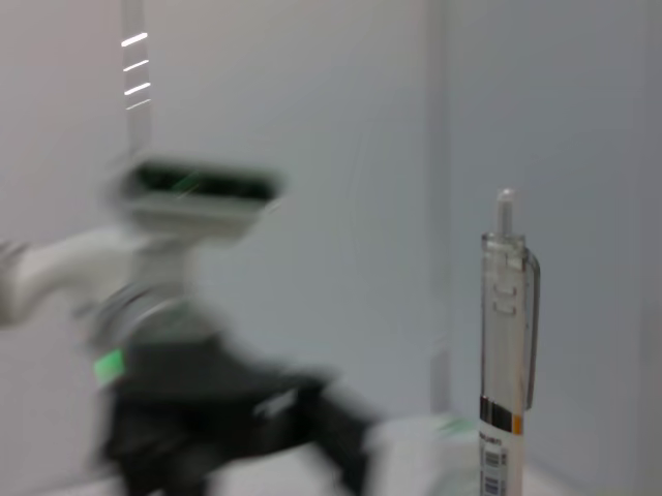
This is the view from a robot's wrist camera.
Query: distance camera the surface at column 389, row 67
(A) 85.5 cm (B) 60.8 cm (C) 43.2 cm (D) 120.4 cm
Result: (A)
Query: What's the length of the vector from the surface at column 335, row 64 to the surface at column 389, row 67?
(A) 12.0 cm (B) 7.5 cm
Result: (B)
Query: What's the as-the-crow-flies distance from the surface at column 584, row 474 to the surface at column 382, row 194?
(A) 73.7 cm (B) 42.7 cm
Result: (B)
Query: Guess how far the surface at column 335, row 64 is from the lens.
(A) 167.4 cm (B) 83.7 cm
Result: (B)
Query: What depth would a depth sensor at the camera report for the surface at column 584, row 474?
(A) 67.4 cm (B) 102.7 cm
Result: (A)
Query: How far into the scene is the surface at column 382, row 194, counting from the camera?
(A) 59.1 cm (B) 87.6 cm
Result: (B)
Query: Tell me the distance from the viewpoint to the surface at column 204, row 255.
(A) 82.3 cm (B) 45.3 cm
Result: (A)
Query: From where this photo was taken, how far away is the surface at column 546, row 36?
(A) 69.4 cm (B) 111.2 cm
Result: (A)
